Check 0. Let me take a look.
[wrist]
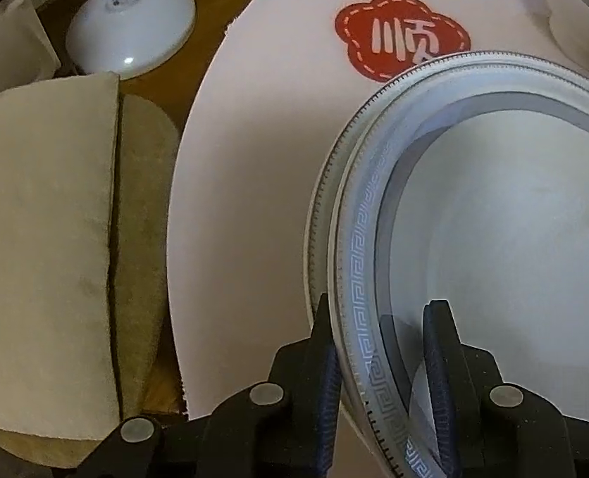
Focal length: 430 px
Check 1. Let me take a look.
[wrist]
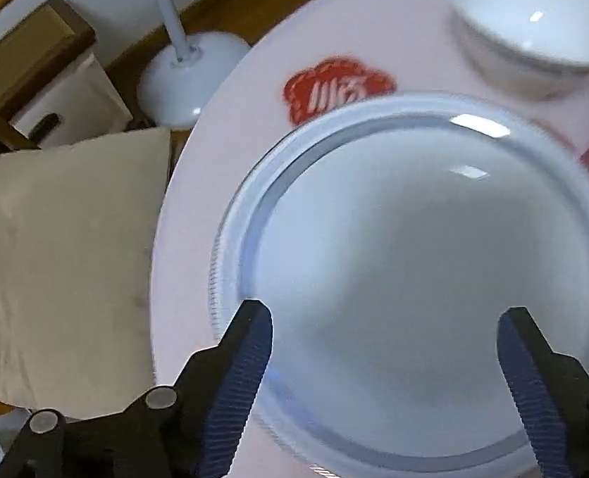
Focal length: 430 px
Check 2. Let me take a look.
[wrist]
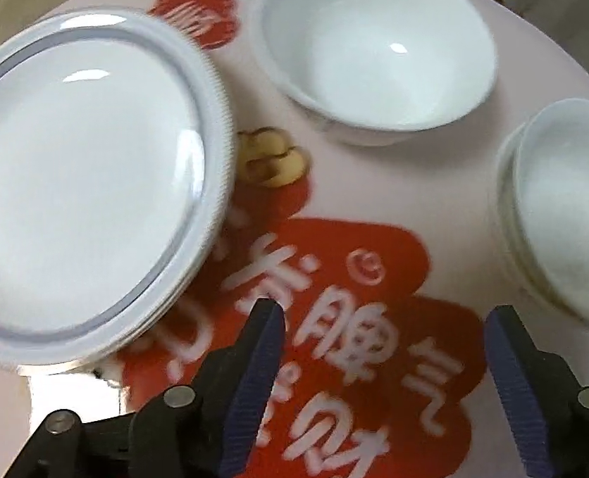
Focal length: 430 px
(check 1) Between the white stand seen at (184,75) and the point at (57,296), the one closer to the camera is the point at (57,296).
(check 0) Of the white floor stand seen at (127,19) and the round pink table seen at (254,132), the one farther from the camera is the white floor stand.
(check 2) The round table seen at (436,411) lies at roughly 23 cm from the camera.
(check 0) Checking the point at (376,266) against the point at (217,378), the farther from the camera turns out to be the point at (217,378).
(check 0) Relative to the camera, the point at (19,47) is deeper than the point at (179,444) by 69 cm.
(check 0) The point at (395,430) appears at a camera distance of 10 cm.
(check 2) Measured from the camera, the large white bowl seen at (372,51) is 26 cm away.
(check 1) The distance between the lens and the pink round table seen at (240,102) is 31 cm.
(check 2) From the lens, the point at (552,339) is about 24 cm away.
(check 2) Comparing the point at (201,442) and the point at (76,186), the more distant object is the point at (76,186).
